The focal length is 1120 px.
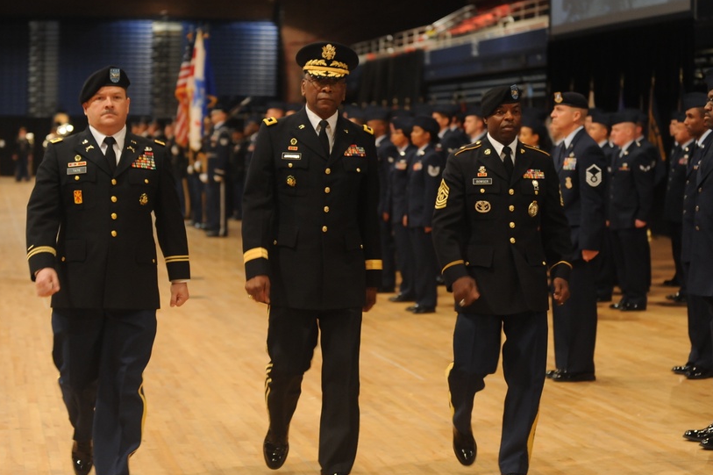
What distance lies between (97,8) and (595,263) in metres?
24.3

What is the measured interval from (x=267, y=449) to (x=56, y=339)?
89 centimetres

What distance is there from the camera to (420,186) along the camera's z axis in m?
8.74

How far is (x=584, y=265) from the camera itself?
20.1 feet

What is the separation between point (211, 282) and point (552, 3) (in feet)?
25.4

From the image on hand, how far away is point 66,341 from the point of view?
3.88m

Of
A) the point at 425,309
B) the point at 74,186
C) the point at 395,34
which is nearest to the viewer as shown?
the point at 74,186

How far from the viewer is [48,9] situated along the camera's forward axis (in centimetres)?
2848

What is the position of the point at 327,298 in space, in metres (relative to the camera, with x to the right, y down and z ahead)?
(-0.10, 0.22, 3.97)

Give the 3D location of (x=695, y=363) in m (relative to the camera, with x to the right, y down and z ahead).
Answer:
(1.89, 0.70, 6.27)

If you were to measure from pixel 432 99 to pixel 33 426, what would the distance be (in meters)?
19.4

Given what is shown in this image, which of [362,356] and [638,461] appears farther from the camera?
[362,356]

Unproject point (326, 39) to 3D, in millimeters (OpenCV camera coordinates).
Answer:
(-759, -5047, 28402)

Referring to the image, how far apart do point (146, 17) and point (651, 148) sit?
21.7m

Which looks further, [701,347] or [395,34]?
[395,34]

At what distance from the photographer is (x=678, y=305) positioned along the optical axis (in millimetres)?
9184

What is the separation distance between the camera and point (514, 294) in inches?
161

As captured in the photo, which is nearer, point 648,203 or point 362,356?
point 362,356

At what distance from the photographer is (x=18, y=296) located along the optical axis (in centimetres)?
947

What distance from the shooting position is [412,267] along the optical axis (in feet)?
30.3

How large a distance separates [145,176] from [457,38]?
790 inches

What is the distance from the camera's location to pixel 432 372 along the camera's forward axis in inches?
249

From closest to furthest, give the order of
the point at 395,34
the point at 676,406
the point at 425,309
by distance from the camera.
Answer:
1. the point at 676,406
2. the point at 425,309
3. the point at 395,34
